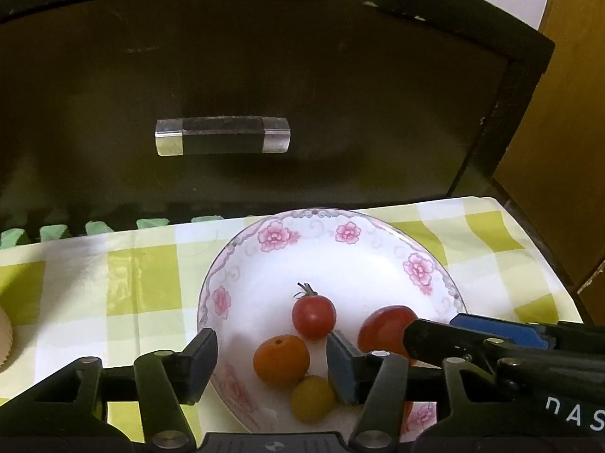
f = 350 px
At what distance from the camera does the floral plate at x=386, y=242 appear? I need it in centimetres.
26.1 cm
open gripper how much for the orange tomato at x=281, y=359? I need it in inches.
1.3 in
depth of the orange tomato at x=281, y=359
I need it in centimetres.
18.7 cm
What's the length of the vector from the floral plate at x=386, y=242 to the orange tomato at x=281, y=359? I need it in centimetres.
13.2 cm
